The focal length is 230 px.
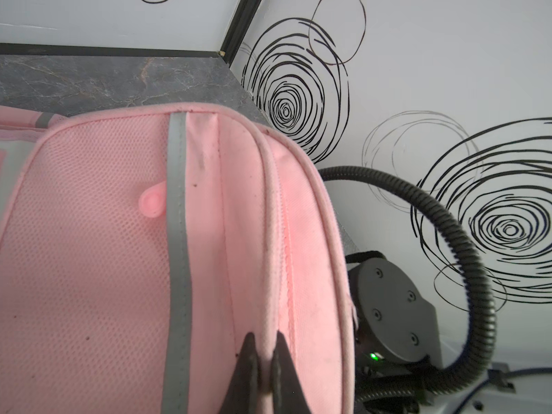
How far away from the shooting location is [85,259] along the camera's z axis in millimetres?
133

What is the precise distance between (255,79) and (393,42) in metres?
0.33

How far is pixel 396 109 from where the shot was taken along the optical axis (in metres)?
0.46

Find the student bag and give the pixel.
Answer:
[98, 273]

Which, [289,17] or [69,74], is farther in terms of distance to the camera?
[289,17]

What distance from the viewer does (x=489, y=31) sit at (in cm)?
36.1

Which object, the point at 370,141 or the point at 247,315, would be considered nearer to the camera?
the point at 247,315

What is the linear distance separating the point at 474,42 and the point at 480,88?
0.07 metres

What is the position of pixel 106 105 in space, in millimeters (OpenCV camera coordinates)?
(-257, -144, 341)

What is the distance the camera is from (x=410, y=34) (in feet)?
1.35

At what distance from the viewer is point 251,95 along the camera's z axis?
0.64 metres

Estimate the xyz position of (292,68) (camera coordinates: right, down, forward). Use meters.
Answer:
(0.037, -0.303, 0.551)

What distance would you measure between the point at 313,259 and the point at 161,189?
0.329ft

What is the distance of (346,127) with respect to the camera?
0.53 m

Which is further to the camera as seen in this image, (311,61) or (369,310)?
(311,61)

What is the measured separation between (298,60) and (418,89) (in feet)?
0.84

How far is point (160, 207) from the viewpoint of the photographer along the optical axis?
0.456 ft

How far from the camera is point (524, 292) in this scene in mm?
457
